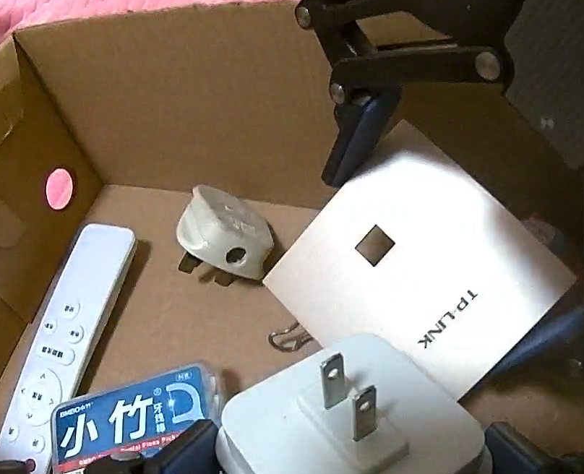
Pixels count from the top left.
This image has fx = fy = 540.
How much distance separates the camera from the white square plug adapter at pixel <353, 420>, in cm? Depth: 11.7 cm.
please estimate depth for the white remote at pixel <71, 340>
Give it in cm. Close to 25.1 cm.
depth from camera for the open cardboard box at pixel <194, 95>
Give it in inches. Roughly 9.7 in from the viewpoint.
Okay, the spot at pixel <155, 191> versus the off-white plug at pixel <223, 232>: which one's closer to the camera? That's the off-white plug at pixel <223, 232>.
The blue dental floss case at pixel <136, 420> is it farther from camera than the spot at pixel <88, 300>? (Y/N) N
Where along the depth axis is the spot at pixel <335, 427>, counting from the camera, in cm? Approximately 12.0 cm.
